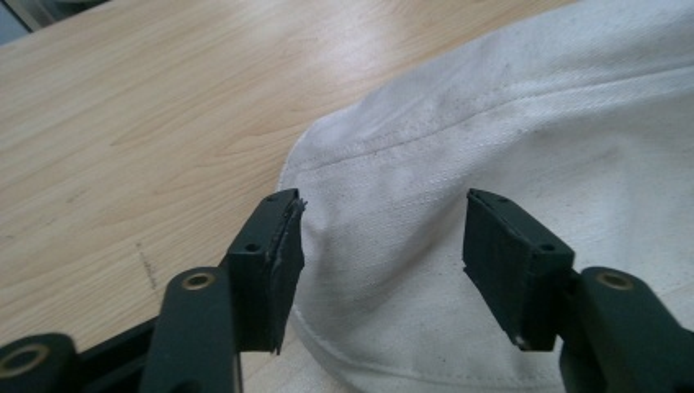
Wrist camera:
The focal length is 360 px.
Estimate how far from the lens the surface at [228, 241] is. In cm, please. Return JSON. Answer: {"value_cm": 17.6}
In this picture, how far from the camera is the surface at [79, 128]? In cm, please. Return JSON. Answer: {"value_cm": 23.1}
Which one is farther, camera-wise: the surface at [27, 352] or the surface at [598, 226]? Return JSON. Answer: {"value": "surface at [598, 226]"}
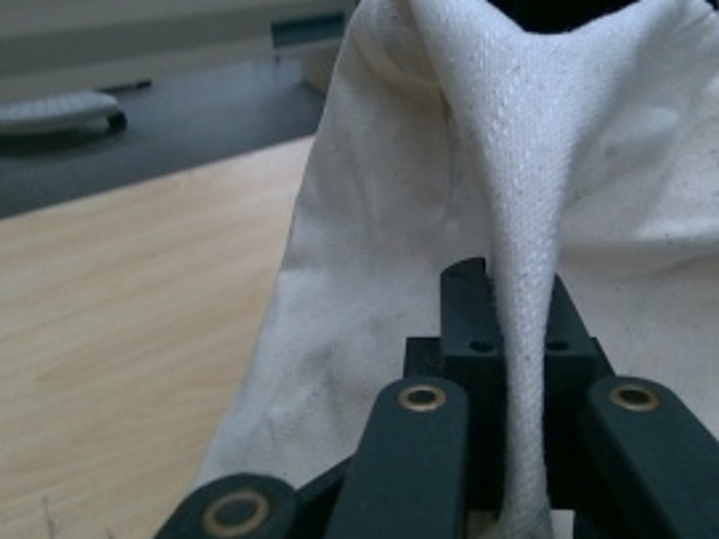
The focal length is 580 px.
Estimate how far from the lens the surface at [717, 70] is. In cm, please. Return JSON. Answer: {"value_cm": 14.3}
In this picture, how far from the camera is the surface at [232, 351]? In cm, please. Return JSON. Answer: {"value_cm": 35.8}
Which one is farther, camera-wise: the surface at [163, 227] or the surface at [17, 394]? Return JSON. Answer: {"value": "surface at [163, 227]"}
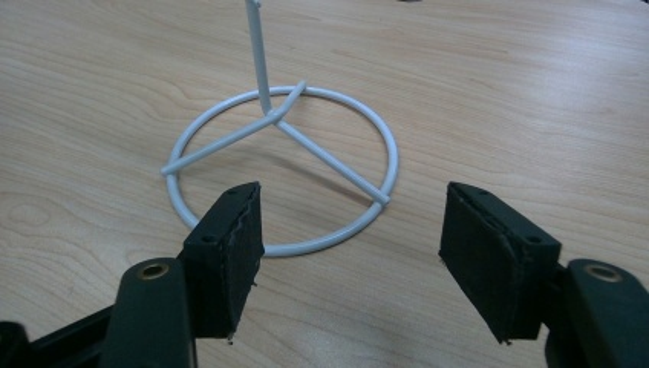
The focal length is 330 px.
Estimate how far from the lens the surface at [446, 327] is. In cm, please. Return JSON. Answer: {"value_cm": 13.9}
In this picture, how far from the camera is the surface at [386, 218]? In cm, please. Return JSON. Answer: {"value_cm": 17.4}
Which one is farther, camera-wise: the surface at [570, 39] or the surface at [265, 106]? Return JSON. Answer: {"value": "surface at [570, 39]"}
